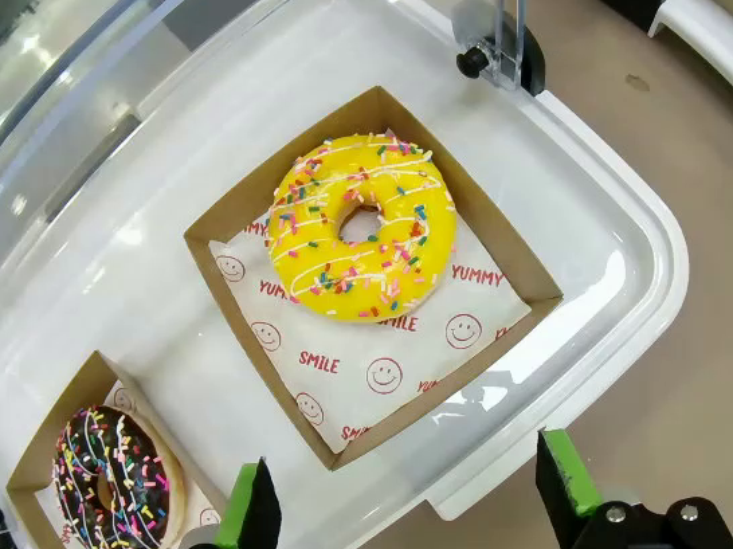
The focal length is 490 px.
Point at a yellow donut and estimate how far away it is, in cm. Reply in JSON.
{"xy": [371, 281], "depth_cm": 21.3}
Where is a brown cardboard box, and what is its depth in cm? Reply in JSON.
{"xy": [373, 113], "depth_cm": 24.0}
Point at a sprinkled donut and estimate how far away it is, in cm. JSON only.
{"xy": [117, 479], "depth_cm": 21.6}
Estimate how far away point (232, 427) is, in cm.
25.1
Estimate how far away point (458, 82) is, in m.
0.252
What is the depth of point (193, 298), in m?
0.266
